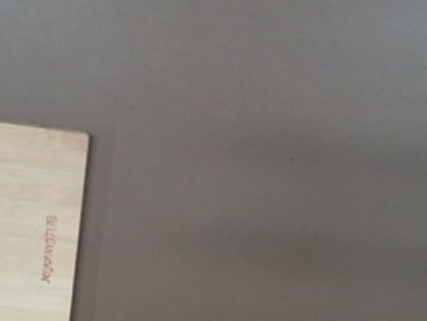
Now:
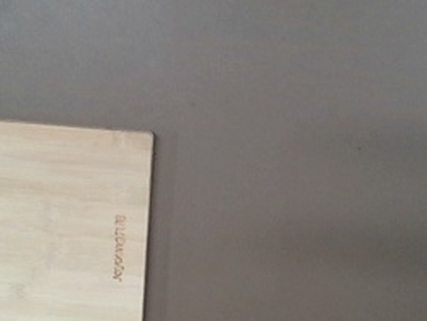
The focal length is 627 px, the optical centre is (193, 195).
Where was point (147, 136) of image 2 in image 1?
[83, 136]
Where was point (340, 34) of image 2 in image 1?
[279, 47]
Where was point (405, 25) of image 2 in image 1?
[340, 42]
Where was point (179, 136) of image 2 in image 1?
[116, 138]
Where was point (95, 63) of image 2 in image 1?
[33, 59]
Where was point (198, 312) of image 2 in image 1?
[127, 315]
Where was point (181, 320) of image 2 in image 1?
out of view
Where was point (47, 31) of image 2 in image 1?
out of view
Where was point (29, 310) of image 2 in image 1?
out of view
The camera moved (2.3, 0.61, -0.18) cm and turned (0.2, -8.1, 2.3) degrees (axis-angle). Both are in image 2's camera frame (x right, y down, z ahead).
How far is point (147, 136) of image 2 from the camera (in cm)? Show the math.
In image 1: (83, 136)
Lens distortion: small
Without the rotation = (83, 136) rotated by (-0.2, 8.1, -2.3) degrees = (171, 142)
Disparity in x = 171 - 147 = 24 px
Pixels from centre = 171 - 193 = -22 px
Depth = (focal length · move right - pixels from centre · move ahead) / disparity = (627 · 2.3 - (-22) · (-0.18)) / 24 = (1442.1 - 3.96) / 24 = 1438.14 / 24 = 59.9 cm
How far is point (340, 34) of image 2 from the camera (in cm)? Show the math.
In image 1: (279, 47)
Lens distortion: small
Without the rotation = (279, 47) rotated by (-0.2, 8.1, -2.3) degrees = (365, 40)
Disparity in x = 365 - 340 = 25 px
Pixels from centre = 365 - 193 = 172 px
Depth = (focal length · move right - pixels from centre · move ahead) / disparity = (627 · 2.3 - 172 · (-0.18)) / 25 = (1442.1 - (-30.96)) / 25 = 1473.06 / 25 = 58.9 cm
